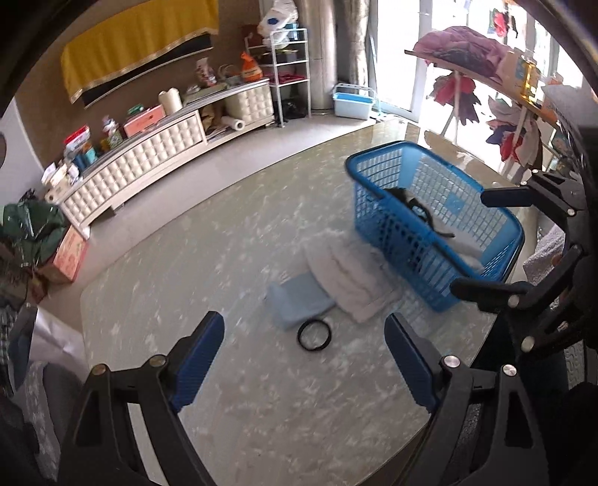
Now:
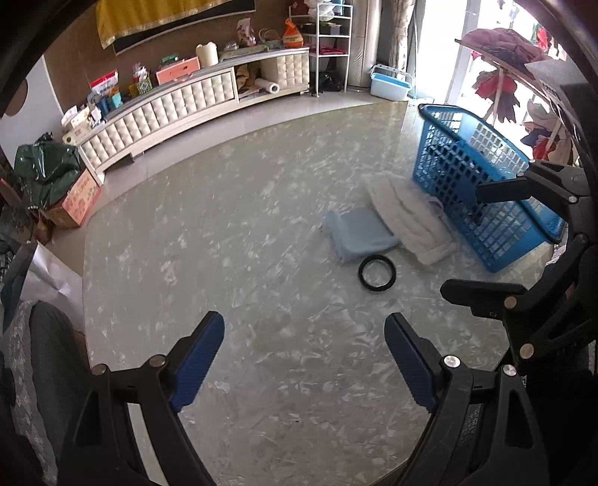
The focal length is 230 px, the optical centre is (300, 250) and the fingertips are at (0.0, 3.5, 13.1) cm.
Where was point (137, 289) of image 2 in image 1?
[130, 358]
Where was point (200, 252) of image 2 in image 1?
[173, 326]
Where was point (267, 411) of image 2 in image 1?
[237, 447]
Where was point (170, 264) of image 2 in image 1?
[152, 336]
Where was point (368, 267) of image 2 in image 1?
[307, 331]
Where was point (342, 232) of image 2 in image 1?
[280, 303]
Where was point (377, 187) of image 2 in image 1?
[314, 251]
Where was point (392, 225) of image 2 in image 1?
[328, 287]
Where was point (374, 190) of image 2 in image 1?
[311, 255]
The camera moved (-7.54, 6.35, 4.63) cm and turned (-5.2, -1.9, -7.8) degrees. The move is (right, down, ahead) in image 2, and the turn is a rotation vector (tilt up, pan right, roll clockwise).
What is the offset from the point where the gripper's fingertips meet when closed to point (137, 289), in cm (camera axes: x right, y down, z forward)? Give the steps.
Match in image 1: (130, 358)
Lens distortion: too large to triangulate
Estimated depth ≈ 25.7 cm
Right of the camera ≈ -22.8 cm
Down from the camera ≈ 5.4 cm
From the fingertips = (right, down, depth) - fingertips = (-22.8, 5.4, 25.7) - (0.0, 3.5, 13.1) = (-22.8, 1.9, 12.6) cm
Is that point where the fingertips would close? no
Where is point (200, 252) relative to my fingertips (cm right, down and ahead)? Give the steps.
Match in image 1: (173, 326)
Lens distortion: too large to triangulate
Estimated depth ≈ 28.7 cm
Right of the camera ≈ -13.4 cm
Down from the camera ≈ 0.3 cm
From the fingertips = (right, down, depth) - fingertips = (-13.4, 0.3, 28.7) - (0.0, 3.5, 13.1) = (-13.4, -3.2, 15.6) cm
Is that point where the fingertips would close? no
